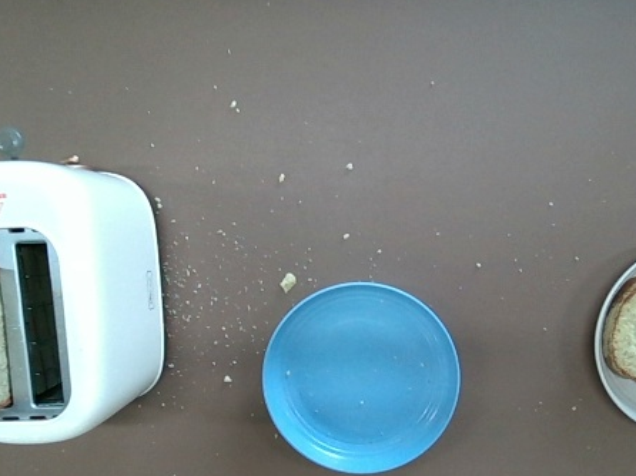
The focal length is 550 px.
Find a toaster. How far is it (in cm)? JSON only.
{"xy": [66, 234], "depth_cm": 41.0}
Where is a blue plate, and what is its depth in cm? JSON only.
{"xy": [361, 359], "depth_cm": 57.1}
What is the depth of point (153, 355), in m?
0.541
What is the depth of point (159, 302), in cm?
55.4
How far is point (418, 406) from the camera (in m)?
0.572
